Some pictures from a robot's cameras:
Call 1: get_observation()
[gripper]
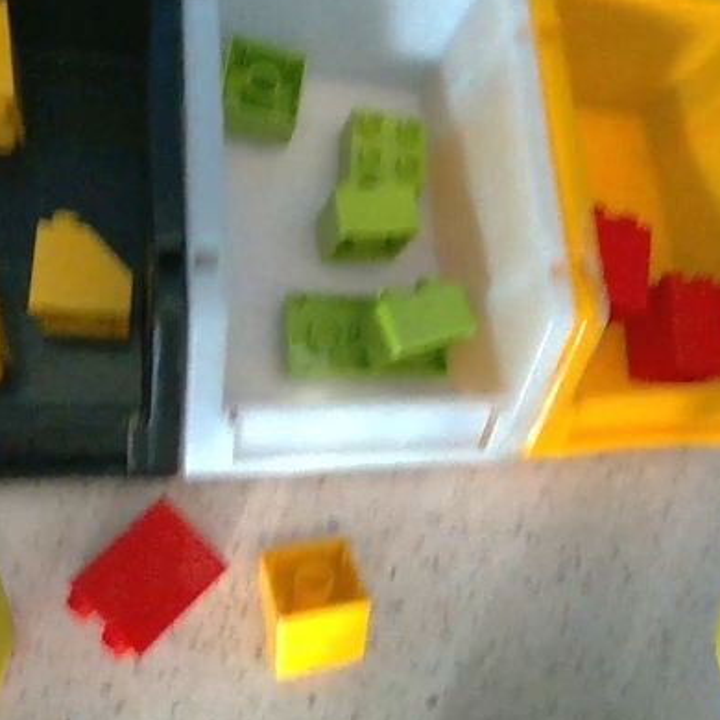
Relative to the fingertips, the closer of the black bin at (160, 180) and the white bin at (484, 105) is the black bin.
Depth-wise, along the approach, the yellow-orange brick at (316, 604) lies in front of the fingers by 4.1 inches.
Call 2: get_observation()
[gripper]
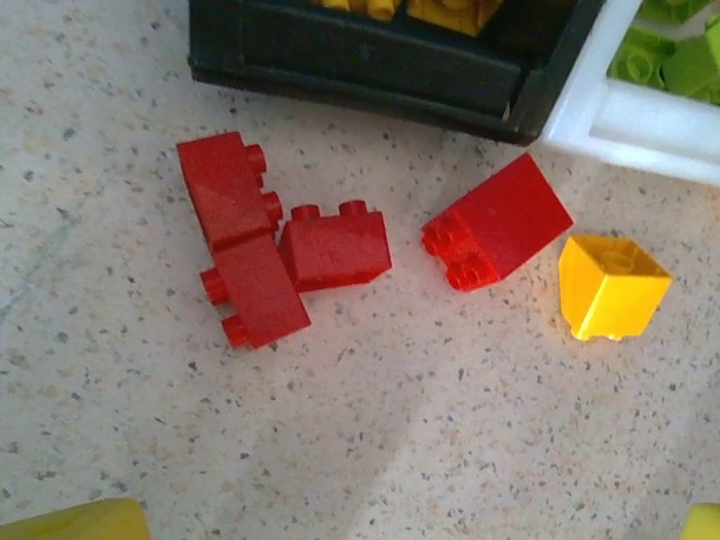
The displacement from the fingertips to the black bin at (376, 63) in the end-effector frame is 0.5 inches to the left, 2.8 inches up and 4.9 inches forward.
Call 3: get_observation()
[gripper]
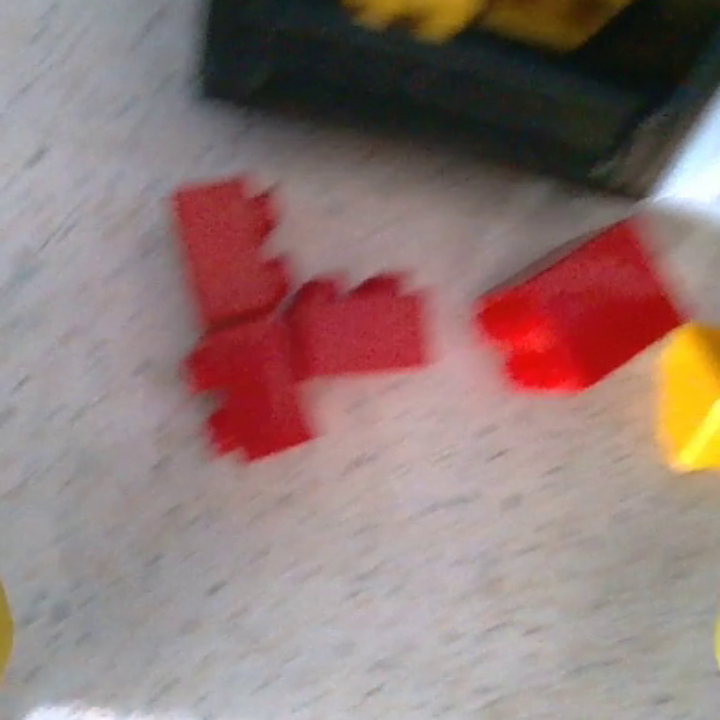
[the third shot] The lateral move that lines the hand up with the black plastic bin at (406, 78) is 0.4 inches to the right.
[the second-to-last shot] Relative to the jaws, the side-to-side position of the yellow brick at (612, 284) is 3.0 inches to the right.
